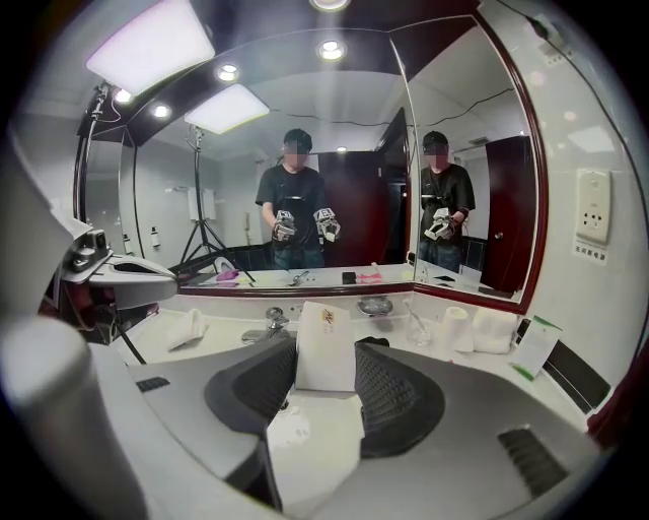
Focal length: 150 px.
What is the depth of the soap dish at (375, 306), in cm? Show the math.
Physical span: about 11.0 cm
Opposite edges: (358, 307), (393, 304)
Apparent span = sqrt((393 - 358)^2 + (307 - 304)^2) = 35 px
Distance = focal length * physical span / apparent span = 150 * 11.0 / 35 = 47.1 cm
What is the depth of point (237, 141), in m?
1.36
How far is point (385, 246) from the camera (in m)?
1.76
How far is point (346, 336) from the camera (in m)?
0.11
